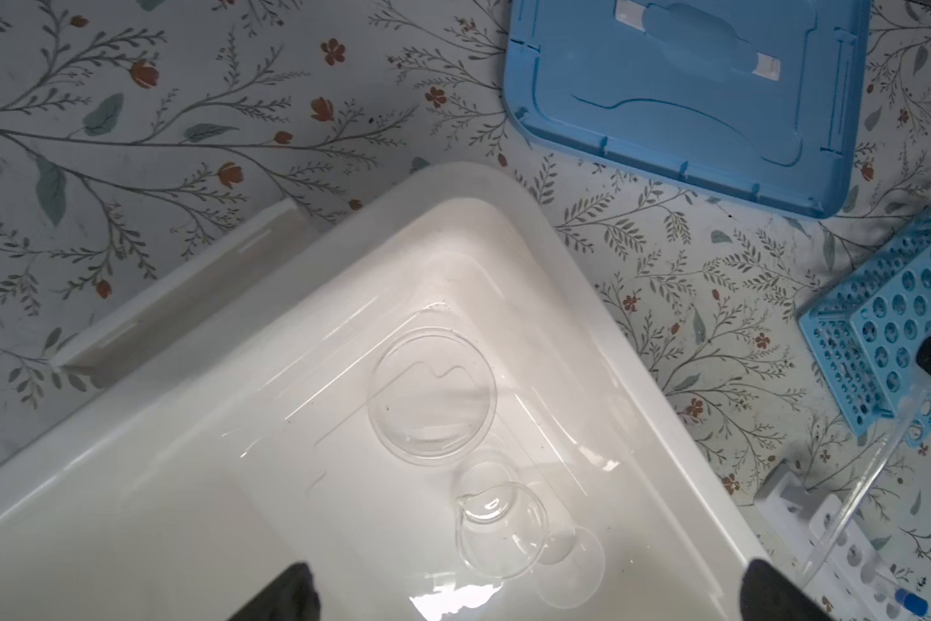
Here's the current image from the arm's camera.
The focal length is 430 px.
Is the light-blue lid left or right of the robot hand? Right
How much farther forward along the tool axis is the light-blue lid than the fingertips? 14.5 inches
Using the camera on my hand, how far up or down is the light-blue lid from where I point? Up by 4.7 inches
